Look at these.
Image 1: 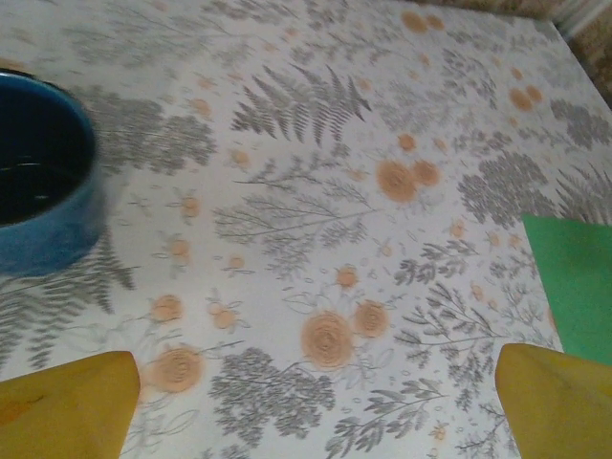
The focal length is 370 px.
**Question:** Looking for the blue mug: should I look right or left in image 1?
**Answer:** left

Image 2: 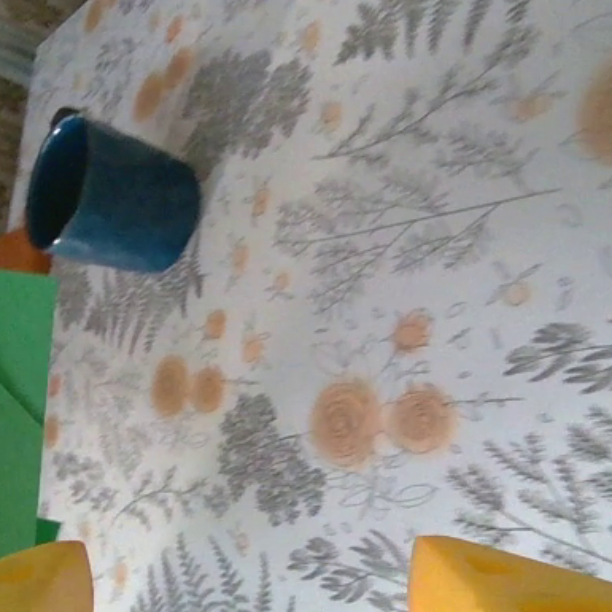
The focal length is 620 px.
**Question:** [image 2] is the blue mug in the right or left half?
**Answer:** left

